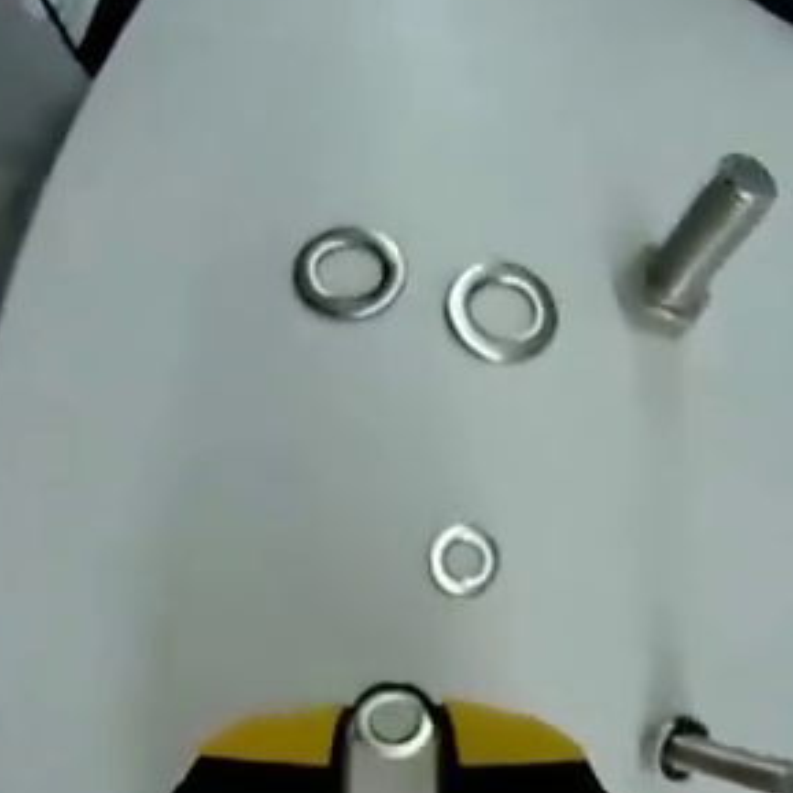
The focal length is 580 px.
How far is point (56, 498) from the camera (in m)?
0.158
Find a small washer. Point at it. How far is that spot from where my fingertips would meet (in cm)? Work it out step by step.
Where the fingertips would meet: at (391, 716), depth ≈ 12.5 cm
Small washer: at (344, 240), depth ≈ 18.2 cm
Forward = object depth − fingertip depth = 18.2 − 12.5 = 5.7 cm
Right of the fingertips ≈ -1.4 cm
Down from the fingertips ≈ -13.1 cm
Straight-line distance = √(forward² + right² + down²) = √(5.7² + (-1.4)² + (-13.1)²) = 14.4 cm
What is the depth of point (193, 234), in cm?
18.5
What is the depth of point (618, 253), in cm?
18.3
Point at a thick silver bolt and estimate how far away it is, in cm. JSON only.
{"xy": [734, 198], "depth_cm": 11.8}
